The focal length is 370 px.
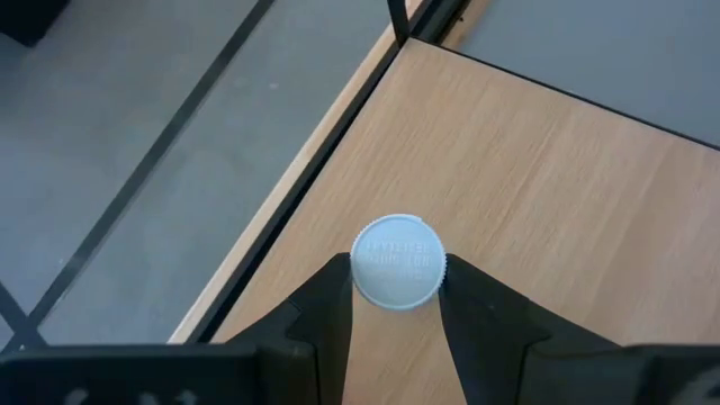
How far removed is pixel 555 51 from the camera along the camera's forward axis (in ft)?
0.711

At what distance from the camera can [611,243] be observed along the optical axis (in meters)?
0.144

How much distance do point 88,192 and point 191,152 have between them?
1.638 feet

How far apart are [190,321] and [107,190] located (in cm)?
152.9

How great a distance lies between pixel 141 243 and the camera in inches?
52.20

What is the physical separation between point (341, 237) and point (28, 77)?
2350 mm

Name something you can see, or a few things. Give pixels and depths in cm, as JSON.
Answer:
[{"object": "white-capped bottle", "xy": [399, 261], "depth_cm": 9.8}]

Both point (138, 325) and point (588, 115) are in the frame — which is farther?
point (138, 325)

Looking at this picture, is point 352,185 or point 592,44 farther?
point 592,44

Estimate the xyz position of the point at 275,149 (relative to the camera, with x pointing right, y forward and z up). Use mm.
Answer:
(-308, 1273, 198)

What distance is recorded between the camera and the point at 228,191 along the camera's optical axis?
1278mm

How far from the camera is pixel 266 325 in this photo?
0.212 ft

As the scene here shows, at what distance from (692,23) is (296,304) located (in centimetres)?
26.4

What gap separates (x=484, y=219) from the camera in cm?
15.9

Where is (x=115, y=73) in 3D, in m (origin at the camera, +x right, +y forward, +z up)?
(-1.102, 1.602, 0.587)

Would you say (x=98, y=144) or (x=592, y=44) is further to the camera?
(x=98, y=144)

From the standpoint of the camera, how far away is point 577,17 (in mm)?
219

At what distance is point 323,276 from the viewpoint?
8.8cm
